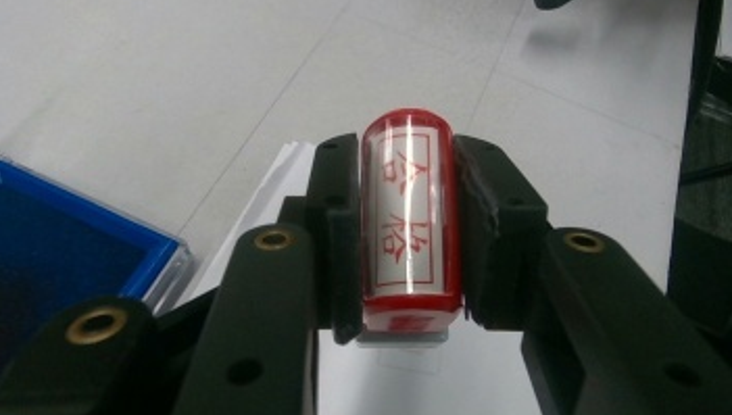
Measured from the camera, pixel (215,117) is 8.6 inches away.
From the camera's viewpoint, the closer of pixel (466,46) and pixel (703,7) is pixel (466,46).
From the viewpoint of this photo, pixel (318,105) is 9.0 inches away.
